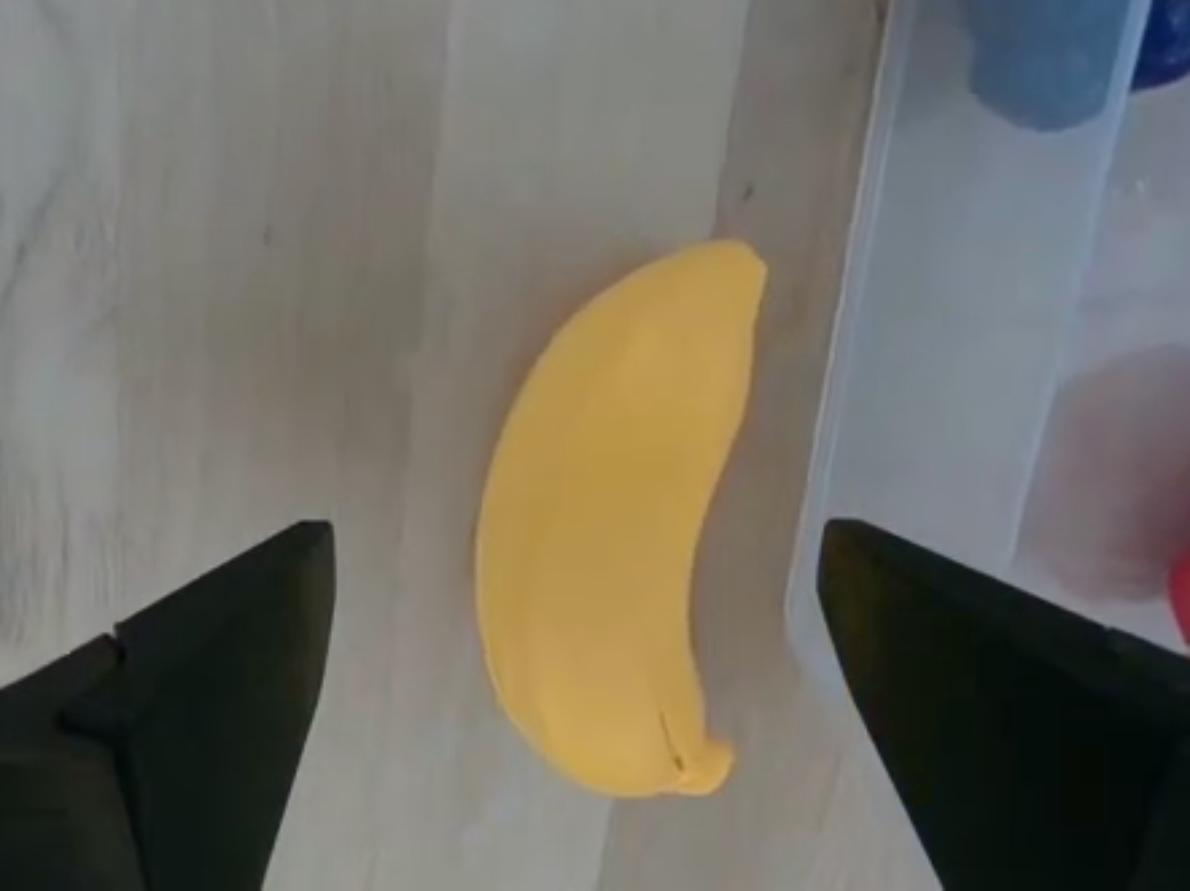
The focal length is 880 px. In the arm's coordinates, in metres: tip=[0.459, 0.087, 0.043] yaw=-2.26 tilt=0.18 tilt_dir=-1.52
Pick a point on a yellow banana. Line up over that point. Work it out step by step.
Yellow banana: pixel (628, 407)
Spot straight below the gripper: (564, 523)
Gap right in the image ≈ 0.009 m
Gap up in the image ≈ 0.017 m
Image right, in the arm's axes = (cos(yaw), sin(yaw)) = (cos(-2.26), sin(-2.26)) = (-0.636, -0.772)
Image up, in the arm's axes = (-sin(yaw), cos(yaw)) = (0.772, -0.636)
Move = gap right × image right + gap up × image up = 0.009 × (-0.636, -0.772) + 0.017 × (0.772, -0.636) = (0.007, -0.018) m
New position = tip + move = (0.459, 0.087) + (0.007, -0.018) = (0.466, 0.069) m
Length of the move = √(0.007² + (-0.018)²) = 0.019 m
Already lined up (within 0.02 m)? 0.019 < 0.02, so yes
